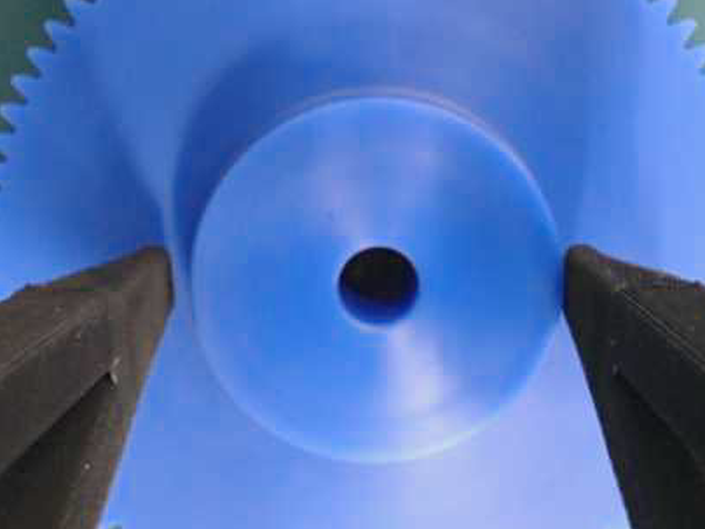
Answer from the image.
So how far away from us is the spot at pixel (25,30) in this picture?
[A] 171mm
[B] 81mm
A
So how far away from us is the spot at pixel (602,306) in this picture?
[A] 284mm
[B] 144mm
B
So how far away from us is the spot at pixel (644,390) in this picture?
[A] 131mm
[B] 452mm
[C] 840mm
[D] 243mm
A
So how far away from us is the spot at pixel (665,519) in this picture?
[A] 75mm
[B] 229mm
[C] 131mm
C
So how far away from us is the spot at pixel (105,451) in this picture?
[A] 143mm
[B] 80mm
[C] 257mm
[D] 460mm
A
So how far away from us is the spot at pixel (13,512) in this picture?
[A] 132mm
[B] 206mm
A
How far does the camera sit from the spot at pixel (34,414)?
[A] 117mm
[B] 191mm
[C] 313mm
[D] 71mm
A
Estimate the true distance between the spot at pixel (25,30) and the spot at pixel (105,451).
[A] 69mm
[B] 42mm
A
